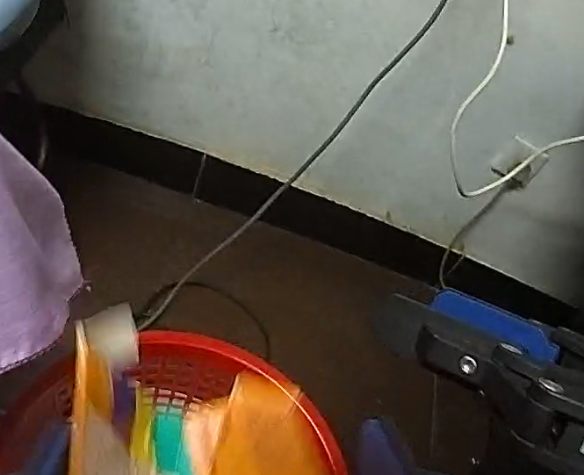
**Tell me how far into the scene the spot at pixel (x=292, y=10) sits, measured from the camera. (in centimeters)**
Roughly 85.0 centimeters from the viewpoint.

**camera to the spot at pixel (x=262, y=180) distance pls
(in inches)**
Approximately 44.4 inches.

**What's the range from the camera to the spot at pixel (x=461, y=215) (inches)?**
Approximately 43.6 inches.

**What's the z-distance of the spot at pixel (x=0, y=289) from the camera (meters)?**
Its depth is about 0.164 meters.

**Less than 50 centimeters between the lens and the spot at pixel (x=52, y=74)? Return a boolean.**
false

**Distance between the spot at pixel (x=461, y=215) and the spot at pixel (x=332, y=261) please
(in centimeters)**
Roughly 30.8 centimeters.

